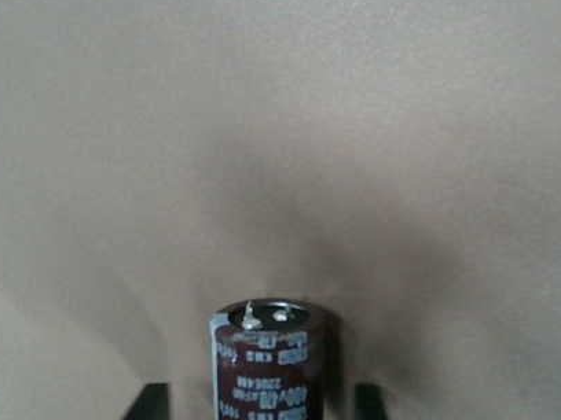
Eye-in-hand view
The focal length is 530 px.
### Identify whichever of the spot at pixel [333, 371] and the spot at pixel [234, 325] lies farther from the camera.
the spot at pixel [333, 371]

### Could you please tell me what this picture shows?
The picture shows a dark brown cylindrical capacitor with white printing on a plain beige surface, with two dark gripper tips at the bottom edge.

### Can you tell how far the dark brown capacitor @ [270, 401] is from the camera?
~12.5 centimeters

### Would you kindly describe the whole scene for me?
Most of the view is a plain, greyish-beige surface with soft shadows across it. Near the bottom, a dark brown cylindrical component with pale lettering and two metal terminals sits between the dark tips of a gripper.

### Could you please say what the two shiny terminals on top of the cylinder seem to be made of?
They seem to be made of silvery metal.

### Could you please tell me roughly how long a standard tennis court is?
About 24 metres (78 feet).

